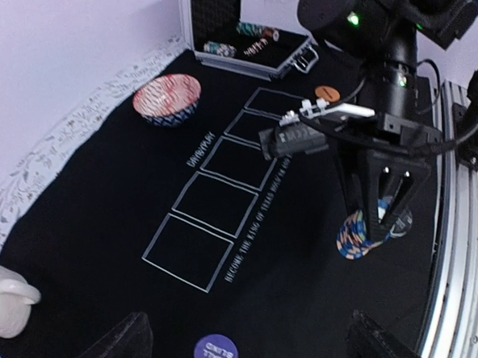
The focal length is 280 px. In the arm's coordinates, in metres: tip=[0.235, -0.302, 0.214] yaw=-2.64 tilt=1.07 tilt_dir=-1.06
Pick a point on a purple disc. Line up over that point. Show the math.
Purple disc: pixel (215, 351)
Going straight down, the gripper lands at: (252, 350)
Gap right in the image ≈ -0.040 m
Gap up in the image ≈ -0.002 m
Image right, in the arm's axes = (cos(yaw), sin(yaw)) = (cos(-2.64), sin(-2.64)) = (-0.877, -0.481)
Image up, in the arm's axes = (-sin(yaw), cos(yaw)) = (0.481, -0.877)
Move = gap right × image right + gap up × image up = -0.040 × (-0.877, -0.481) + (-0.002) × (0.481, -0.877) = (0.034, 0.021) m
New position = tip + move = (0.235, -0.302) + (0.034, 0.021) = (0.269, -0.281) m
Distance to move = √(0.034² + 0.021²) = 0.040 m
Lined up before the move (within 0.02 m)? 0.040 ≥ 0.02, so no
